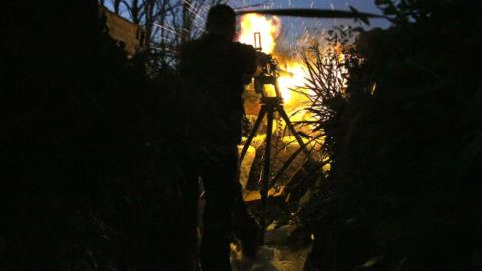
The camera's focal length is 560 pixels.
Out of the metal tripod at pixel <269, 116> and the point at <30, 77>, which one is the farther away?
metal tripod at pixel <269, 116>
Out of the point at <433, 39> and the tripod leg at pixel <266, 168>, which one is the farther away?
tripod leg at pixel <266, 168>
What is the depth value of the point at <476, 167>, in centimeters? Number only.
118.4
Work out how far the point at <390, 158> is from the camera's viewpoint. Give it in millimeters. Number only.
1352
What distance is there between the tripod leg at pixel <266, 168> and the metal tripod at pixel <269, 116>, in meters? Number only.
0.383
